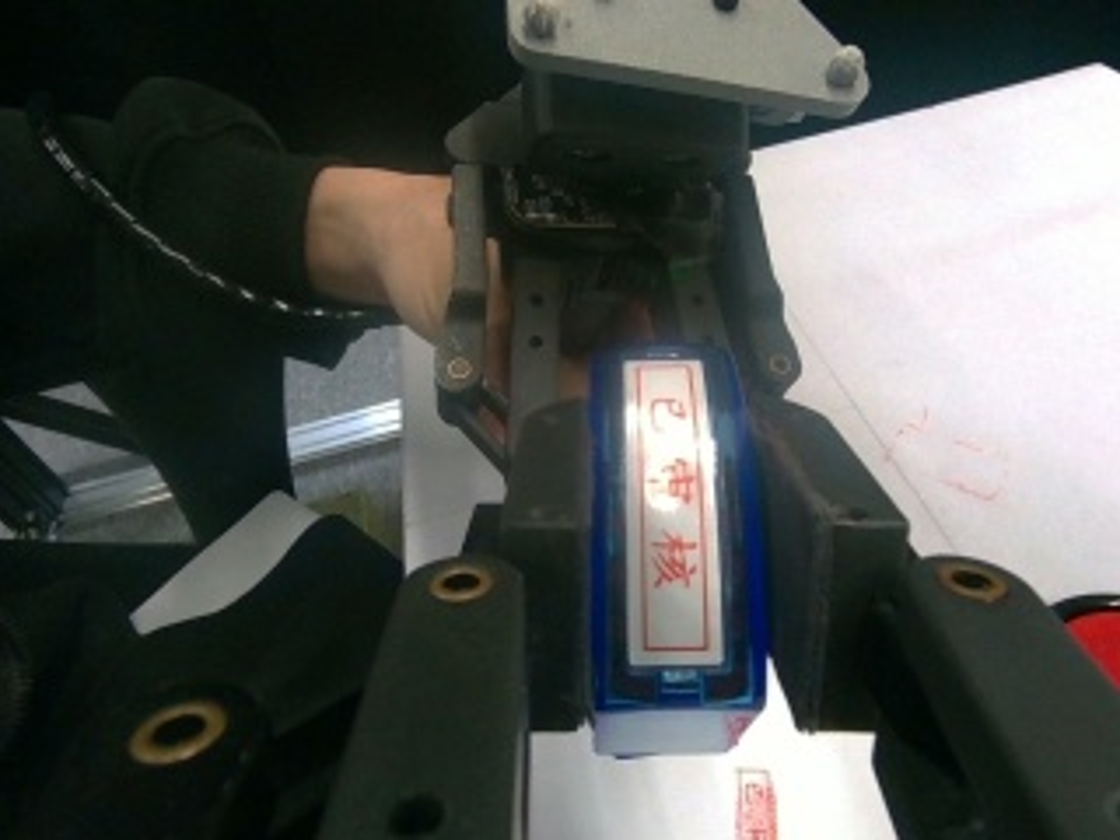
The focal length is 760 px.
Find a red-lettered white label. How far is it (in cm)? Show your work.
Location: (670, 442)
Opposite edges: (671, 361), (676, 666)
Apparent size = √((676 - 671)² + (666 - 361)²) = 305 px
Real size ≈ 3.7 cm
Depth = focal length · real size / apparent size = 760 · 3.7 / 305 = 9.2 cm
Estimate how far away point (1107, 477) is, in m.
0.284
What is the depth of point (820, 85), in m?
0.126
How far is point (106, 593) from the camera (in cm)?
36.7
